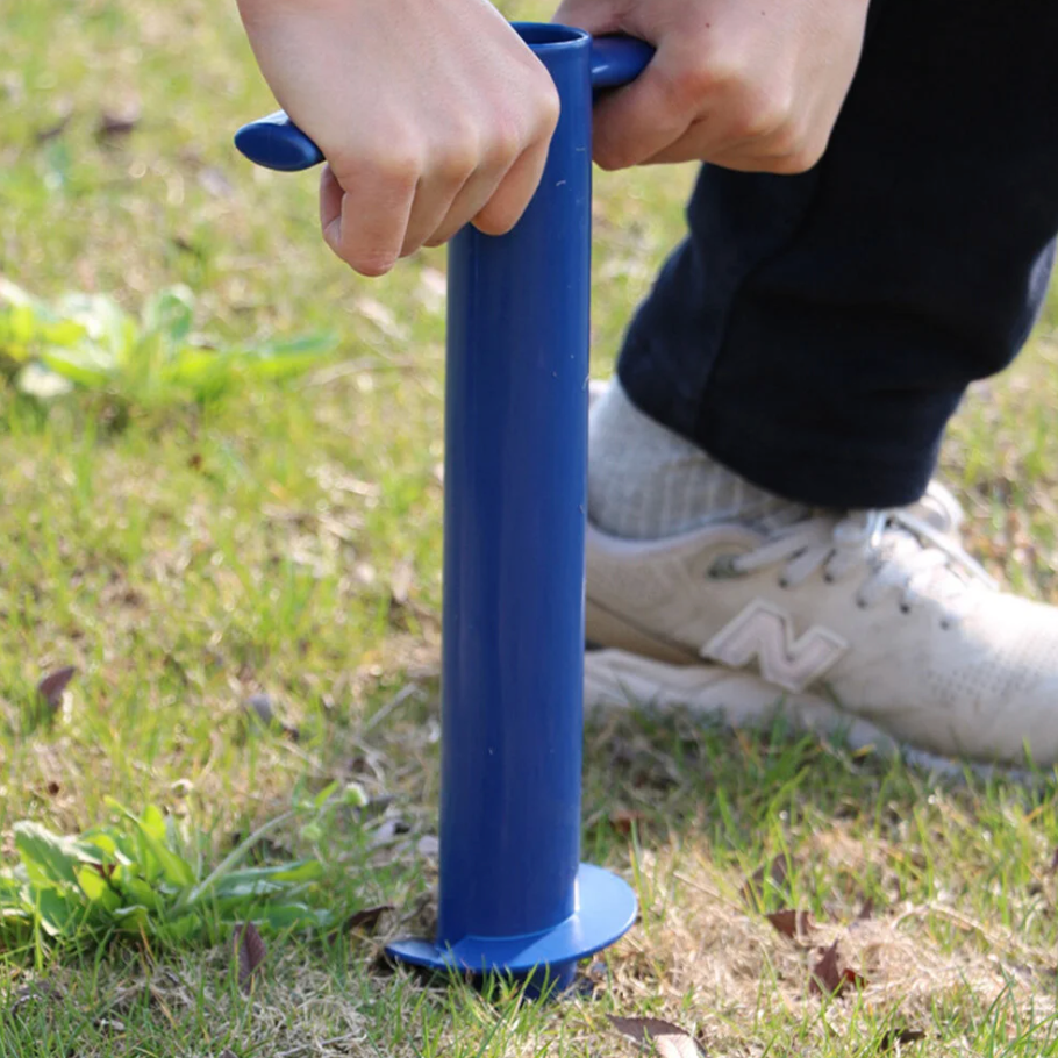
Prompt: Nearer to camera: the blue metal tool at pixel (515, 560), or the white sock at pixel (665, 480)?
Response: blue metal tool

Prompt: Tell me the distance from the camera to the n logo on shoe at pixel (776, 647). Measure in cm.
Response: 105

Prompt: Determine the length of the blue metal tool at pixel (515, 560). Measure in cm.
Response: 34

Prompt: how far is it the blue metal tool at pixel (515, 560) to the shoe sole at pixel (716, 697)
Measure in cm.
Response: 27

